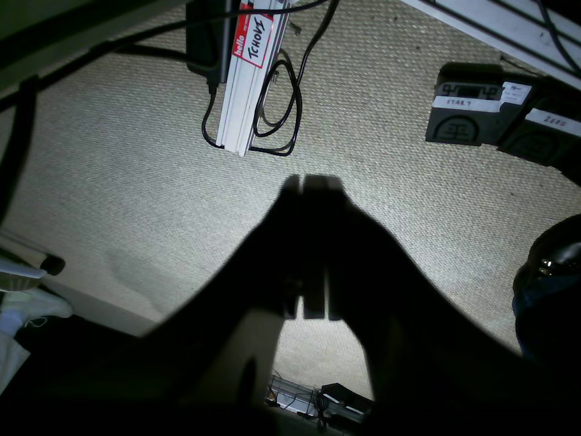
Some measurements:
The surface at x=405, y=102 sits twenty-two inches from the camera.
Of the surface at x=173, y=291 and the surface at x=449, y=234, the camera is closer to the surface at x=449, y=234.
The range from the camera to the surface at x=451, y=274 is thirty-two inches.
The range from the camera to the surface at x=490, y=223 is twenty-six inches.
